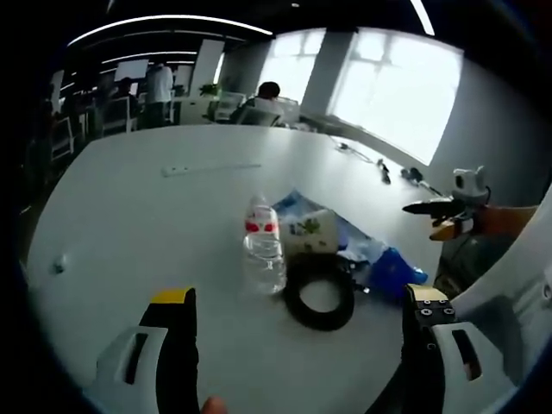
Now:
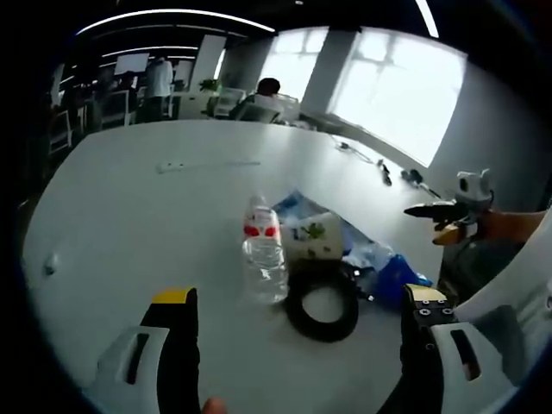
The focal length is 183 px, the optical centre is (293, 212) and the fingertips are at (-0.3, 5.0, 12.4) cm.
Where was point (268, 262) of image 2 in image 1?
[267, 254]
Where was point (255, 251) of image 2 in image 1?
[256, 245]
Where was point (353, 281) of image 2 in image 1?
[348, 273]
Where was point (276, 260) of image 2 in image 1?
[275, 253]
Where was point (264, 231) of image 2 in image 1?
[263, 227]
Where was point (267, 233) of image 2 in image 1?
[267, 228]
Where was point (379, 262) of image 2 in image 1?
[374, 255]
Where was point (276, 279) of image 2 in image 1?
[276, 270]
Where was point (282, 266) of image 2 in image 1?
[281, 258]
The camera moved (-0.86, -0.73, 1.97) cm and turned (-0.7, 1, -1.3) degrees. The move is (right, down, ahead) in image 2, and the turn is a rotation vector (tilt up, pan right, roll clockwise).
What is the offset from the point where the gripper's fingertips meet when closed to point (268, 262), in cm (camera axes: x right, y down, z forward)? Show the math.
Same point in image 1: (267, 254)
Lens distortion: small
Without the rotation = (267, 254) rotated by (0.7, -1, 1.3) degrees = (263, 251)
Parallax in y = 251 - 262 = -11 px
Pixels from centre = 251 - 212 = 39 px
Depth = (focal length * move down - pixels from centre * move ahead) / parallax = (183 * (-0.73) - 39 * 1.97) / (-11) = (-133.59 - 76.83) / (-11) = -210.42 / (-11) = 19.1 cm
Right of the camera: about -2.8 cm
Down from the camera: about 5.3 cm
Offset = (right, down, depth) - fingertips = (-2.8, 5.3, 19.1) - (-0.3, 5.0, 12.4) = (-2.5, 0.3, 6.7) cm
If I closed now, would that point be between the fingertips? no
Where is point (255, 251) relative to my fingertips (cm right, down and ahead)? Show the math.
Same point in image 1: (256, 245)
Lens distortion: small
Without the rotation = (256, 245) rotated by (0.7, -1, 1.3) degrees = (252, 242)
Parallax in y = 242 - 251 = -9 px, too small to triangulate
Estimated depth: about 20.2 cm
Right of the camera = (x - centre x) * depth / focal length = (255 - 293) * 20.2 / 183 = -4.2 cm
Down from the camera = (y - centre y) * depth / focal length = (251 - 212) * 20.2 / 183 = 4.3 cm
Offset = (right, down, depth) - fingertips = (-4.2, 4.3, 20.2) - (-0.3, 5.0, 12.4) = (-3.9, -0.7, 7.8) cm
If I closed now, would that point be between the fingertips? no
